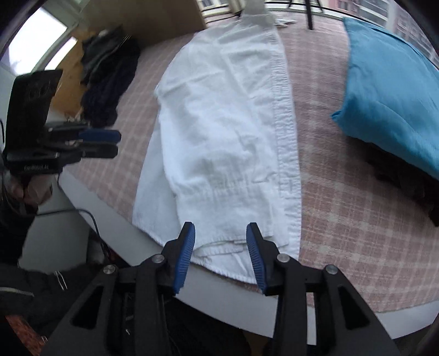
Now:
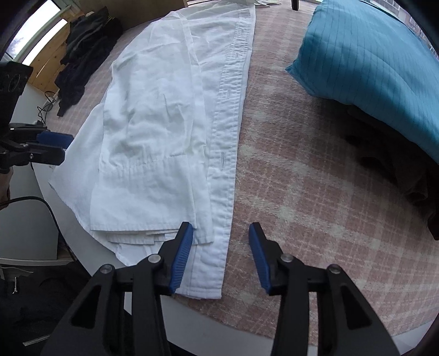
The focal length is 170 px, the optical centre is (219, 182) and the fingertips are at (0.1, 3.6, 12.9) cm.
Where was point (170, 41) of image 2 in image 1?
[214, 70]
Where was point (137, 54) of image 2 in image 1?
[186, 83]
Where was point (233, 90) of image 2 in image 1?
[287, 127]
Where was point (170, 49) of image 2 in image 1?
[218, 80]
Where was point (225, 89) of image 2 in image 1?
[280, 126]
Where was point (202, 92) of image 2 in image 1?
[261, 127]
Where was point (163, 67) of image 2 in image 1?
[217, 99]
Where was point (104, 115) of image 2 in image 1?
[166, 142]
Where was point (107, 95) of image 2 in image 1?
[160, 122]
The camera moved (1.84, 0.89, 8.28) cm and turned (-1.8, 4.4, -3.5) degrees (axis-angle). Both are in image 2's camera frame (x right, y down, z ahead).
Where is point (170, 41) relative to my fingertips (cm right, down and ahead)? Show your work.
Same point in image 1: (214, 70)
Lens distortion: too large to triangulate
Depth by eye ≈ 17.9 cm
Right of the camera ≈ -7.4 cm
Down from the camera ≈ -21.2 cm
Offset = (right, down, depth) - fingertips = (-7.4, -21.2, 17.9) - (0.1, 3.6, 12.9) = (-7.5, -24.8, 5.0) cm
Between the fingers? no
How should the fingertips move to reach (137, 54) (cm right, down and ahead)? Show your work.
Same point in image 1: (186, 83)
Lens distortion: too large to triangulate
Depth by eye ≈ 18.0 cm
Right of the camera ≈ -12.5 cm
Down from the camera ≈ -19.7 cm
Offset = (right, down, depth) - fingertips = (-12.5, -19.7, 18.0) - (0.1, 3.6, 12.9) = (-12.6, -23.3, 5.1) cm
Between the fingers? no
